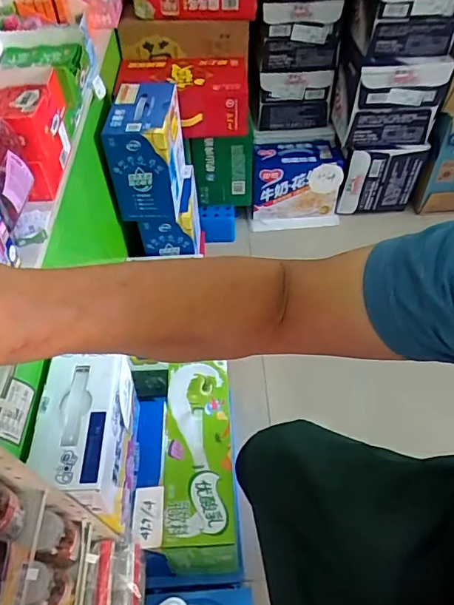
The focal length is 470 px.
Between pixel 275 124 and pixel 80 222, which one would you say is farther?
pixel 275 124

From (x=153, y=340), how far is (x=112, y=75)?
3.985ft

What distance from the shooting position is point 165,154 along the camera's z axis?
3.300 feet

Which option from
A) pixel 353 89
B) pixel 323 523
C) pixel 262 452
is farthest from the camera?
pixel 353 89

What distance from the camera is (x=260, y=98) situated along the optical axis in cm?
147.0

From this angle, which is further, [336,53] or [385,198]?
[385,198]

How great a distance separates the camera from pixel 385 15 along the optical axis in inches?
47.17

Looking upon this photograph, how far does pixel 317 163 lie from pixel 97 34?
719mm

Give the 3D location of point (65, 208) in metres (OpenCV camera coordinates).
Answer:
(-0.378, -0.219, 1.094)

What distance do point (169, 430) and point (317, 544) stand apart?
31.3 cm

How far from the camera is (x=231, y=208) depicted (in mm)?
1523

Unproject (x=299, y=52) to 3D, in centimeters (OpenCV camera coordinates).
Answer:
(21.5, -74.0, 138.2)

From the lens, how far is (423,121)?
4.542 feet

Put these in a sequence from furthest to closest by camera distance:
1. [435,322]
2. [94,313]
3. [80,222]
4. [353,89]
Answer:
[353,89] → [80,222] → [435,322] → [94,313]

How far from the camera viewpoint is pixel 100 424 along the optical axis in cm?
57.4

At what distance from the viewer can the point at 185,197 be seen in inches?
46.93

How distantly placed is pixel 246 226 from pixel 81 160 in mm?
675

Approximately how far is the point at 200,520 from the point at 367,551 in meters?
0.259

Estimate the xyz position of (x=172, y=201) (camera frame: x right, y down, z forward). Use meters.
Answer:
(-0.130, -0.241, 1.117)

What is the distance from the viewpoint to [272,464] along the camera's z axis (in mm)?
723

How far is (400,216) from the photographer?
161.8cm

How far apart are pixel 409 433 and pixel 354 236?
0.912m
